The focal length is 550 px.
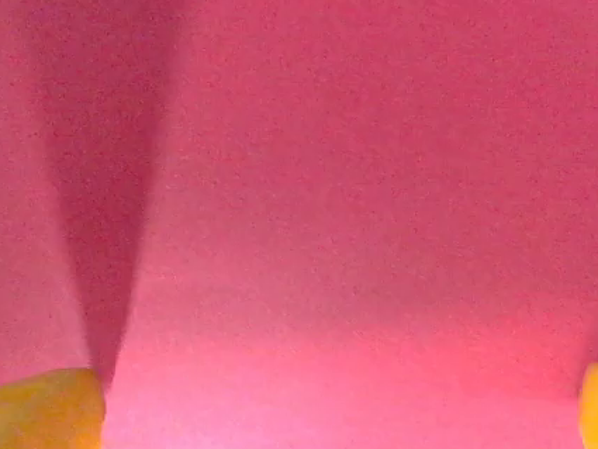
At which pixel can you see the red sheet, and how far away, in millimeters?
(339, 131), 75 millimeters

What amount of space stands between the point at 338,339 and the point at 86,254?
0.138ft

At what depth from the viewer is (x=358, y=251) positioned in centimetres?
8.4

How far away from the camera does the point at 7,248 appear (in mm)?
87

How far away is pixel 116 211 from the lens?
8.3 cm

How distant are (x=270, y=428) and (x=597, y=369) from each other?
0.186ft

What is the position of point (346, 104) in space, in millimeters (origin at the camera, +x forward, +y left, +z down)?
(73, -6, -16)

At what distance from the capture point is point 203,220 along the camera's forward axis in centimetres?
8.3

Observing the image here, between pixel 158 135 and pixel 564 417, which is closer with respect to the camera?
pixel 158 135

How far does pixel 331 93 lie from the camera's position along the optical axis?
7.3 centimetres

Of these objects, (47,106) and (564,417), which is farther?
(564,417)

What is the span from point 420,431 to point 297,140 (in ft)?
0.197

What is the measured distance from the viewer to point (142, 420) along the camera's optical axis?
0.103m

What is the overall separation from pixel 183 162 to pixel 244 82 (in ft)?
0.048

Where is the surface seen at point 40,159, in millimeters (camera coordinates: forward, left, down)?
(79, 37, -9)

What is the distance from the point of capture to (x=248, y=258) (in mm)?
86

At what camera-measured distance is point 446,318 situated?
90mm
